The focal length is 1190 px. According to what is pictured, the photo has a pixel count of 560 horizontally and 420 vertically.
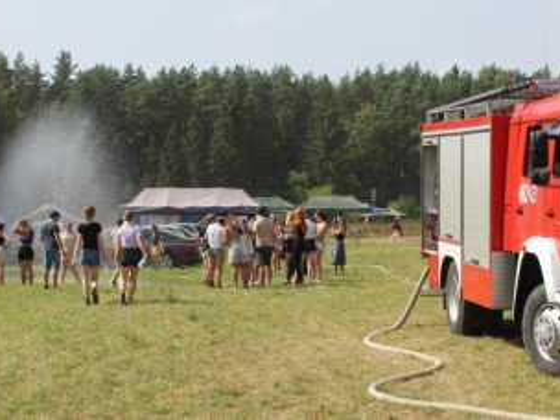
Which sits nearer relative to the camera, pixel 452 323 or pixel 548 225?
pixel 548 225

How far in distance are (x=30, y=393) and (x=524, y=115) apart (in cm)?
580

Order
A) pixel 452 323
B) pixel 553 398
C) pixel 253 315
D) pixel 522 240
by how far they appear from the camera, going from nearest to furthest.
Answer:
pixel 553 398, pixel 522 240, pixel 452 323, pixel 253 315

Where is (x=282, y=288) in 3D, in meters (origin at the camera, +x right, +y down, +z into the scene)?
(0.06, 1.67, 25.38)

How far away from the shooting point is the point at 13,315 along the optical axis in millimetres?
18341

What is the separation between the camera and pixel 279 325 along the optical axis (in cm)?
1659

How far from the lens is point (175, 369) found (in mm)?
12308

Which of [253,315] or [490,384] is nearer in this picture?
[490,384]

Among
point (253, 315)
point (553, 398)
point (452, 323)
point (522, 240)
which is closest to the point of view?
point (553, 398)

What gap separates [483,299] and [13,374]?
523 centimetres

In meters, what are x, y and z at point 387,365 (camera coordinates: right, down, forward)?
(1.13, 1.63, 12.51)

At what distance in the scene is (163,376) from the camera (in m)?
11.8

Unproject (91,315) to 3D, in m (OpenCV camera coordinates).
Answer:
(-2.87, 1.61, 18.04)

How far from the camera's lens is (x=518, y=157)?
12.6 meters

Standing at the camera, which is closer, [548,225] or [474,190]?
[548,225]

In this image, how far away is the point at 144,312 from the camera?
18.6 m

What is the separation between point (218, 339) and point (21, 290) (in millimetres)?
9904

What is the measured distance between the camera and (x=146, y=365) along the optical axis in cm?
1257

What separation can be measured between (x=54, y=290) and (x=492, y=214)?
499 inches

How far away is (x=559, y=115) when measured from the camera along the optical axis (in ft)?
37.8

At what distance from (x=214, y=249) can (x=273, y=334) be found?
10185 millimetres

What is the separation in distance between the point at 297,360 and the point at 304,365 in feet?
1.45

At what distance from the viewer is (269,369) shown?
40.3ft
